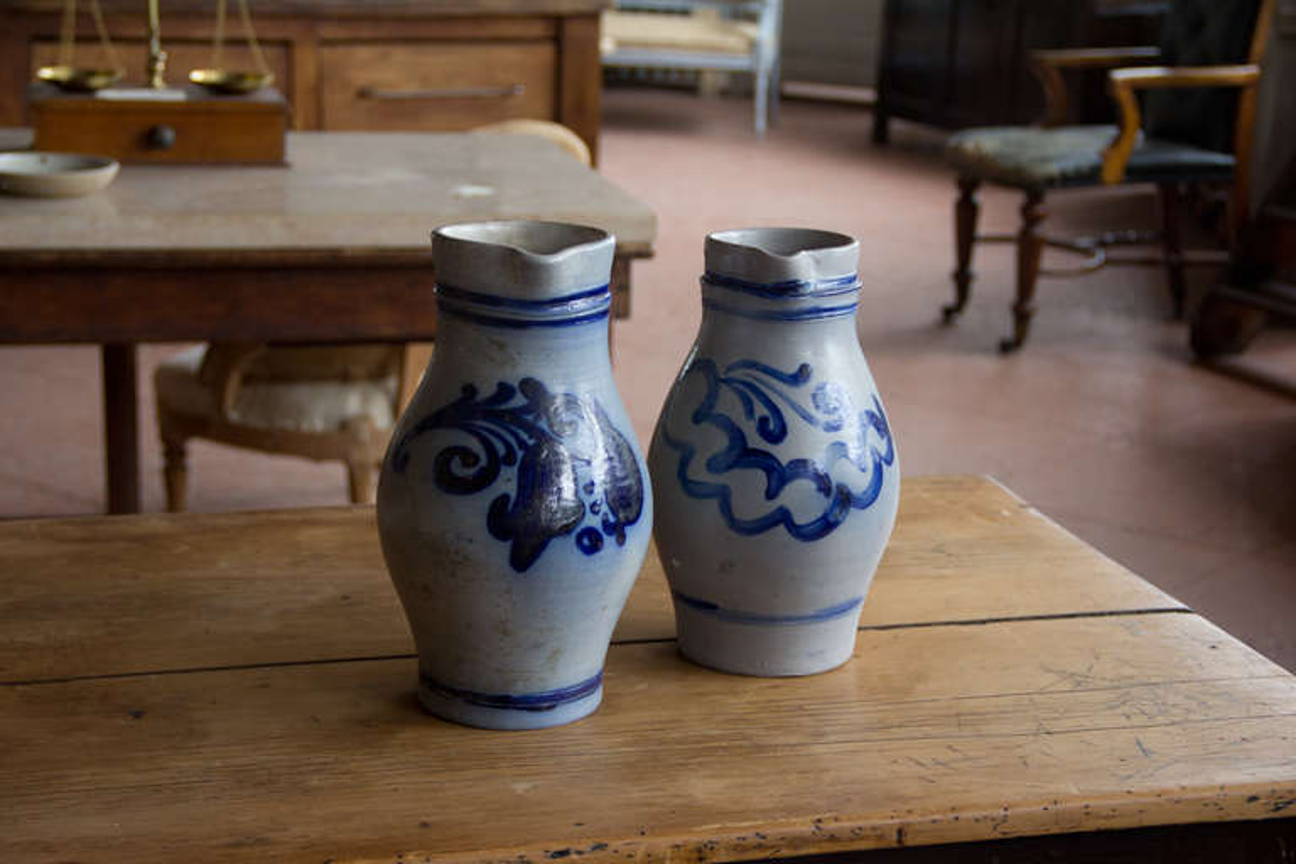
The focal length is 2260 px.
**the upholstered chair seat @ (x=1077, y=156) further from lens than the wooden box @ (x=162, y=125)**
yes

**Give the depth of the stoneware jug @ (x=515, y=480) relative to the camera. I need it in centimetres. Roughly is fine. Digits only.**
137

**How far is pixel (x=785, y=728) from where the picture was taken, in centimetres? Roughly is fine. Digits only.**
144

